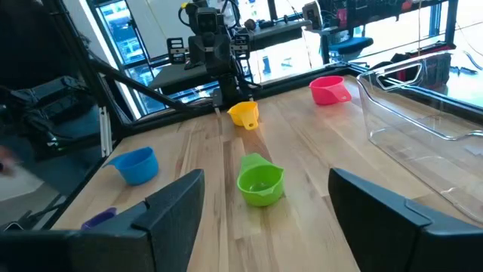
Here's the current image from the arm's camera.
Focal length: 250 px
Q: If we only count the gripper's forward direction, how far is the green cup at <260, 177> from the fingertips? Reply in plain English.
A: In the gripper's forward direction, the gap from the tips to the green cup at <260, 177> measures 0.236 m.
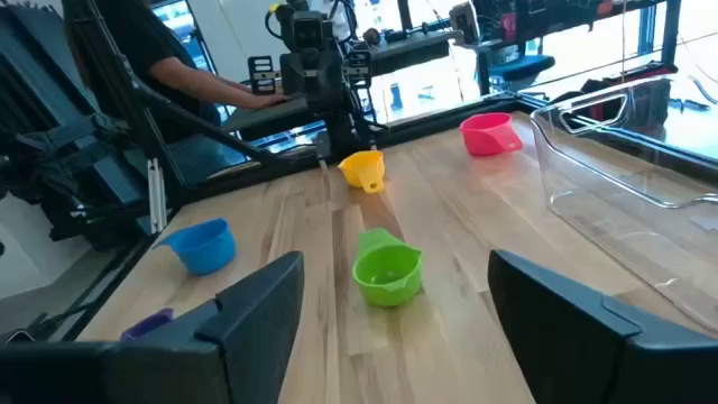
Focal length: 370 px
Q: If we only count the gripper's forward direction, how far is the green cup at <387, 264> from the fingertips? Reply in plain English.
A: In the gripper's forward direction, the gap from the tips to the green cup at <387, 264> measures 0.235 m.
